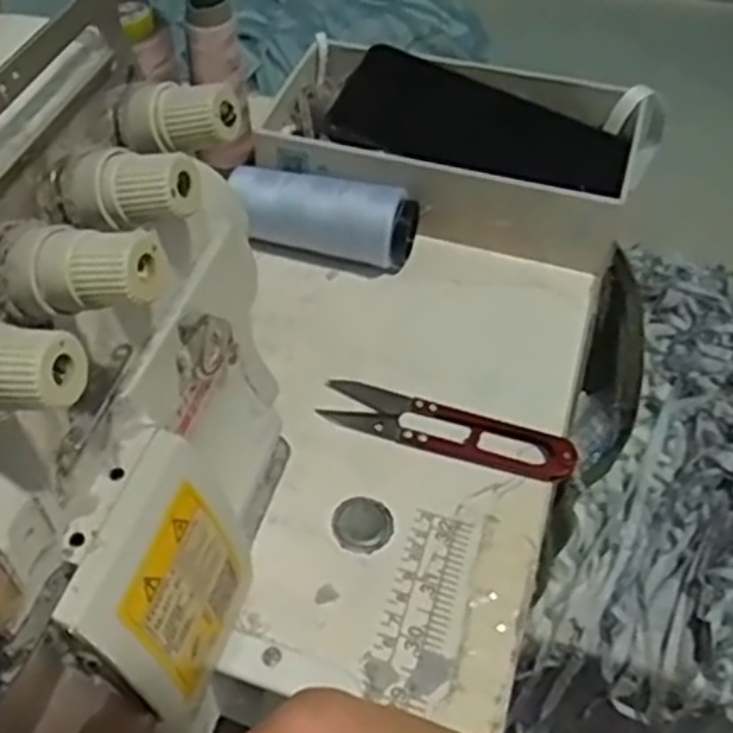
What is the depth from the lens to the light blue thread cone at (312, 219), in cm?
49.0
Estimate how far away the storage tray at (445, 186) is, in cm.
51.7
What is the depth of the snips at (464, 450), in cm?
40.6
